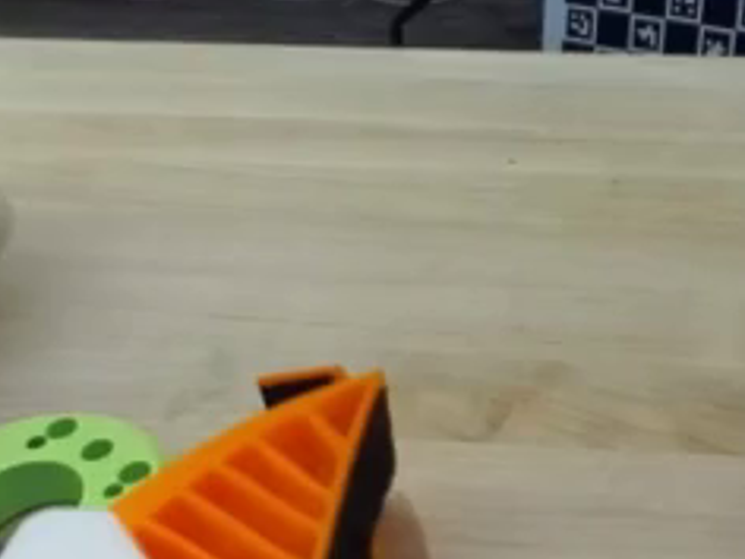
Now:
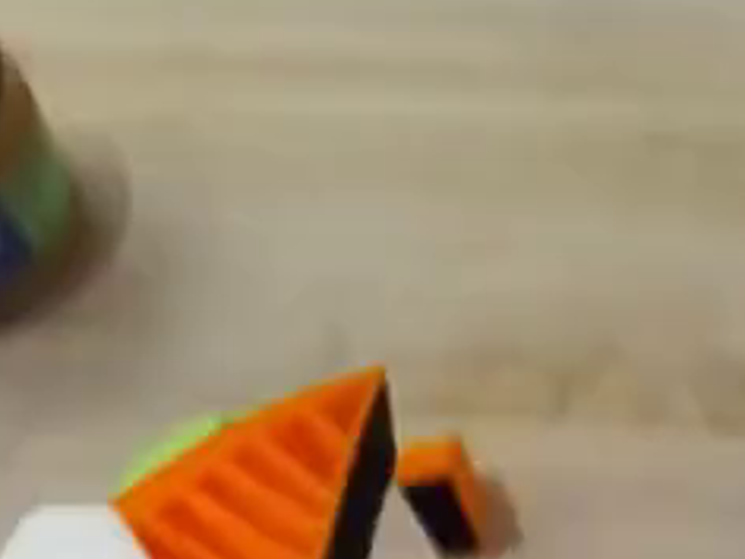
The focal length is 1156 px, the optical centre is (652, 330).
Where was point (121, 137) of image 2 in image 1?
[14, 183]
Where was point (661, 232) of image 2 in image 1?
[624, 263]
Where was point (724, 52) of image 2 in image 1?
[695, 121]
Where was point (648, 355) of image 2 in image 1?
[607, 374]
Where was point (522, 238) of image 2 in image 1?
[462, 268]
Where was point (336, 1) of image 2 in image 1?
[279, 81]
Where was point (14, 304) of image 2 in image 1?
out of view
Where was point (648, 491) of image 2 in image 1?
[604, 510]
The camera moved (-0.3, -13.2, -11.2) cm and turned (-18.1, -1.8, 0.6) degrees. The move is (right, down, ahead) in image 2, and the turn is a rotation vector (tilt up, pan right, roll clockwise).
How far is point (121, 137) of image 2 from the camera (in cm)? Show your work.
In image 1: (14, 183)
Lens distortion: small
Without the rotation = (14, 183) rotated by (18.1, 1.8, -0.6) degrees = (-1, -204)
Shift in y = -204 − 137 = -341 px
Pixels from centre = -204 − 330 = -534 px
Depth = (focal length × move down − pixels from centre × move ahead) ÷ shift = (1156 × (-13.2) − (-534) × (-11.2)) ÷ (-341) = (-15259.2 − 5980.8) ÷ (-341) = -21240 ÷ (-341) = 62.3 cm
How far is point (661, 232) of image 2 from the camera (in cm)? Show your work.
In image 1: (624, 263)
Lens distortion: small
Without the rotation = (624, 263) rotated by (18.1, 1.8, -0.6) degrees = (657, -123)
Shift in y = -123 − 232 = -355 px
Pixels from centre = -123 − 330 = -453 px
Depth = (focal length × move down − pixels from centre × move ahead) ÷ shift = (1156 × (-13.2) − (-453) × (-11.2)) ÷ (-355) = (-15259.2 − 5073.6) ÷ (-355) = -20332.8 ÷ (-355) = 57.3 cm
